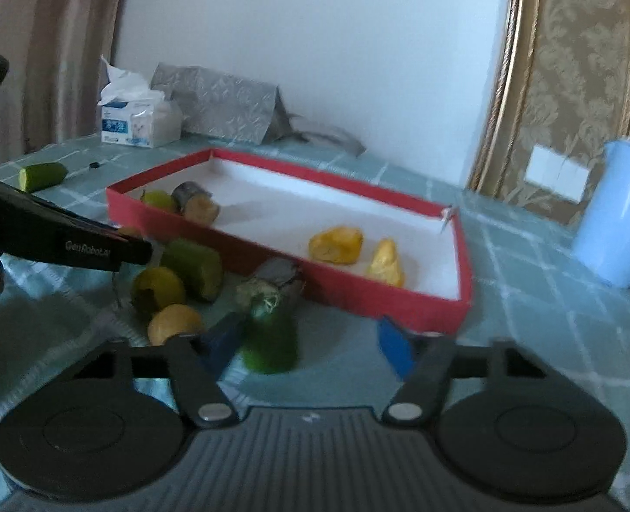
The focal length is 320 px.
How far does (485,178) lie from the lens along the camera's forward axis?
66.2cm

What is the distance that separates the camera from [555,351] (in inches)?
8.58

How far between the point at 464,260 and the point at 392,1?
0.748m

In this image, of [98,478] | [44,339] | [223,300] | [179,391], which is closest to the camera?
[98,478]

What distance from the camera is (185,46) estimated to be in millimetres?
823

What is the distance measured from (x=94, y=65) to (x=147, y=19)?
266mm

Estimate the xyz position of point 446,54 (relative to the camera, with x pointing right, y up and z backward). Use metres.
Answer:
(0.333, 0.498, -0.649)

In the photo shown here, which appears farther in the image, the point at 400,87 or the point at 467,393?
the point at 400,87

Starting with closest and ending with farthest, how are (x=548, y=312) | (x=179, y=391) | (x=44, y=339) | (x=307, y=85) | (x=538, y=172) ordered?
1. (x=179, y=391)
2. (x=44, y=339)
3. (x=548, y=312)
4. (x=538, y=172)
5. (x=307, y=85)

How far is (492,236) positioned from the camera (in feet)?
1.368

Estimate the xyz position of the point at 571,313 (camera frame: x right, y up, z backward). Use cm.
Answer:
(28.6, -6.9, -27.5)

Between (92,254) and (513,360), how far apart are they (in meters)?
0.178

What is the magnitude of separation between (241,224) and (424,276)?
178 millimetres

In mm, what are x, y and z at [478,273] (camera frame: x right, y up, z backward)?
(174, -21, -314)

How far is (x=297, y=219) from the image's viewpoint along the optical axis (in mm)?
336

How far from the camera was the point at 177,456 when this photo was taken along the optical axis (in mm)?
43

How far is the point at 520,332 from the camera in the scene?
0.236 m

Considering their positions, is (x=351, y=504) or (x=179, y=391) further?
(x=179, y=391)

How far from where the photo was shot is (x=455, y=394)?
161 mm

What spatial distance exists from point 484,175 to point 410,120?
0.236 m

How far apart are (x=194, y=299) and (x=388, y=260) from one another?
0.143 metres

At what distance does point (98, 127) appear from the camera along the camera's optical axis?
0.992 metres

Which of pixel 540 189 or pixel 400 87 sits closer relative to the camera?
pixel 540 189
